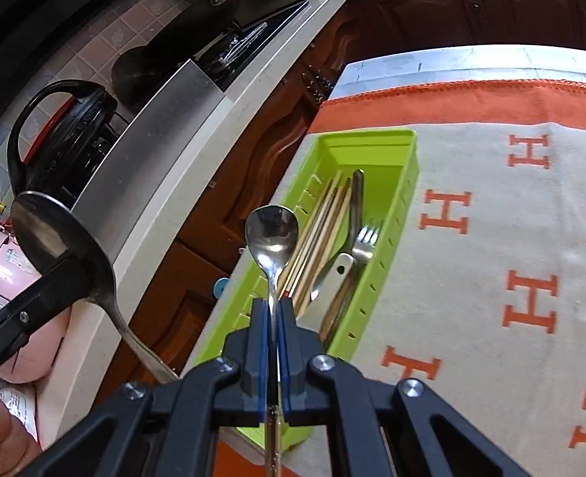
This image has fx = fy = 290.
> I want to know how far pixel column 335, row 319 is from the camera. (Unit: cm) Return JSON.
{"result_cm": 23}
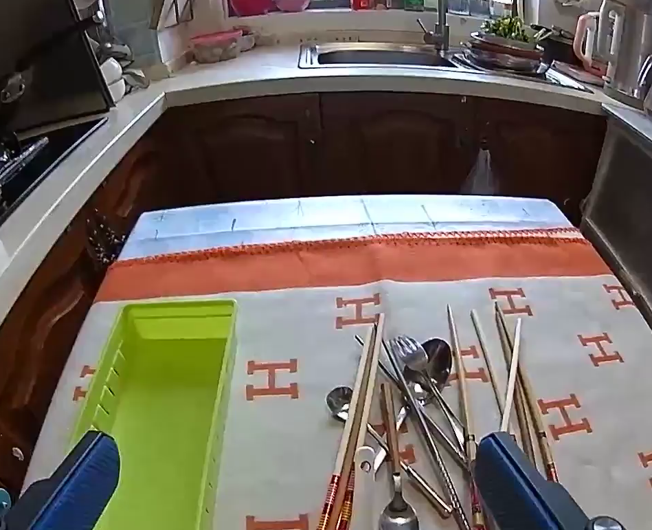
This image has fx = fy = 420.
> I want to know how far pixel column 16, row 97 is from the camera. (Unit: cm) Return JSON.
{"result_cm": 72}
